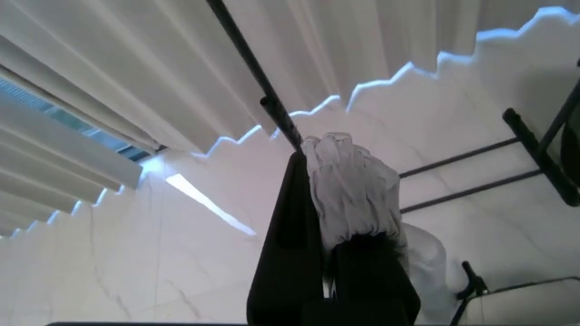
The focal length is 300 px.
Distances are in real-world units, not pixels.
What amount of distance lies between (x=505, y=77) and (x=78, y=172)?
216.7cm

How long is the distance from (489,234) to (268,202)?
2.881 feet

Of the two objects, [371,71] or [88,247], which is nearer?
[371,71]

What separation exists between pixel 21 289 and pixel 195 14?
6.276 ft

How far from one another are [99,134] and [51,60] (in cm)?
53.9

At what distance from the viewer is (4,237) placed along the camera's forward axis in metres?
2.01

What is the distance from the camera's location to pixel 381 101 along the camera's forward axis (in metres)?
1.43

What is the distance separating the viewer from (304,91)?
1436mm

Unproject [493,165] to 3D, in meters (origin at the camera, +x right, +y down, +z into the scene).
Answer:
(0.770, 0.009, 1.111)

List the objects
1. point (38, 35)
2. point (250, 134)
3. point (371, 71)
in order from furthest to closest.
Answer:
point (250, 134)
point (371, 71)
point (38, 35)

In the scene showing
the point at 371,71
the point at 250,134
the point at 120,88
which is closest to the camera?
the point at 120,88

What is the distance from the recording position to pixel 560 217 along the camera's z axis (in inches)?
37.99

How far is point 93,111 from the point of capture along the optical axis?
55.50 inches

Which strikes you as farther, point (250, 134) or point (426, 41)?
point (250, 134)

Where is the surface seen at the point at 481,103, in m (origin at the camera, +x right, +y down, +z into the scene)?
(0.810, -0.252, 1.244)

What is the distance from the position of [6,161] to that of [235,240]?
1193 millimetres

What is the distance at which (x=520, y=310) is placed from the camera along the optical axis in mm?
686

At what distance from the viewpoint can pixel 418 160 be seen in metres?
1.23

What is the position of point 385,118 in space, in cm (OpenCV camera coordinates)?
(44.7, -20.5, 137.7)

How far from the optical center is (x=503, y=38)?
4.371 feet

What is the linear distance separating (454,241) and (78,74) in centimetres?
161.2

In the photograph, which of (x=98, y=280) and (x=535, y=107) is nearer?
(x=535, y=107)

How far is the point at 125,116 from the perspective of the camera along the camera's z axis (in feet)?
4.81
